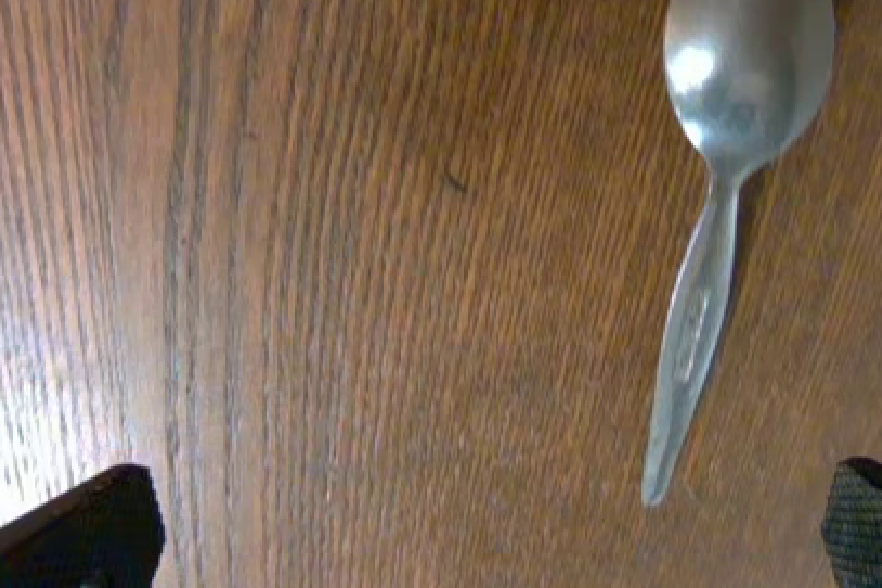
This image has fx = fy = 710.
how much further does the gripper need to advance to be level with the utensil handle
Answer: 5.8 cm
how far left or right do the fingers have to go to be in line with the metal spoon
Answer: right: 4.4 cm
How much more must the gripper move forward for its fingers to be level with the metal spoon?
Answer: 5.5 cm
Is the pointing axis of your fingers within 3 cm of the utensil handle?
Answer: no
